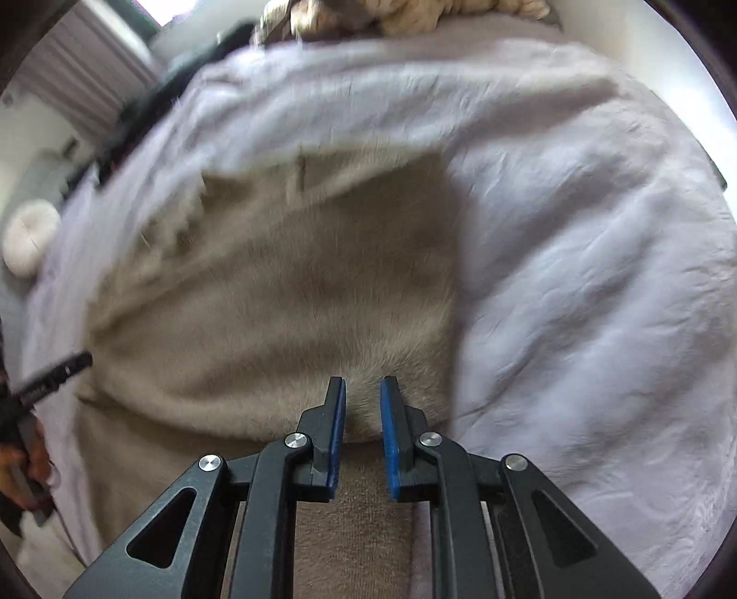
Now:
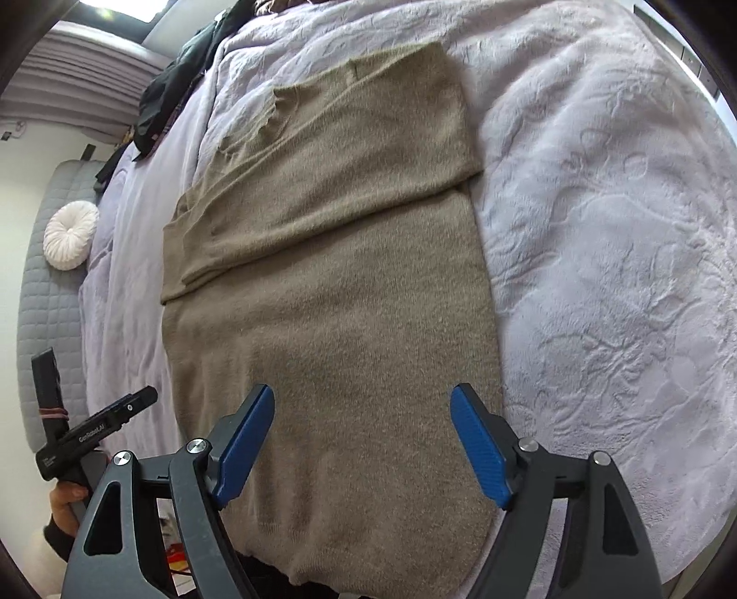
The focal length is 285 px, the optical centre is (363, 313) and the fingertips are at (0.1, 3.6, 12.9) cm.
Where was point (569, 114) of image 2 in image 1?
[612, 351]
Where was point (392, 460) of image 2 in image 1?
out of view
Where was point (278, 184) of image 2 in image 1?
[180, 333]
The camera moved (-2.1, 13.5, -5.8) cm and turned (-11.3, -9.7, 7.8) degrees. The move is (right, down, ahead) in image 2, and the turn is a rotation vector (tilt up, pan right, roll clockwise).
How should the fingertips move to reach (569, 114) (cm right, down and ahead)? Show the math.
In image 1: (612, 351)
Lens distortion: too large to triangulate
Depth ≈ 12.0 cm
Right of the camera ≈ 14.3 cm
Down from the camera ≈ -13.8 cm
Offset = (right, down, depth) - fingertips = (14.3, -13.8, 12.0) - (0.1, 3.6, 12.9) = (14.2, -17.4, -0.9) cm
Is that point where the fingertips would close? no
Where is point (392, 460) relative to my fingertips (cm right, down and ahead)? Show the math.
In image 1: out of view, so can't triangulate
Depth ≈ 18.5 cm
Right of the camera ≈ 2.1 cm
Down from the camera ≈ 10.5 cm
Offset = (right, down, depth) - fingertips = (2.1, 10.5, 18.5) - (0.1, 3.6, 12.9) = (2.0, 6.9, 5.6) cm
Is that point where the fingertips would close? no
